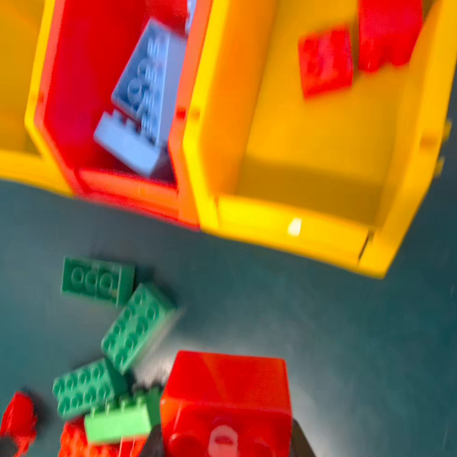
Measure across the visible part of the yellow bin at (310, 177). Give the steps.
True span ≈ 11.9 cm
Edge pixels: (193, 92), (441, 142)
Apparent span = √((441 - 193)² + (142 - 92)²) = 253 px
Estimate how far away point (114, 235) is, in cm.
29.0
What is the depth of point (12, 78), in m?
0.281
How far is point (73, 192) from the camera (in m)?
0.254
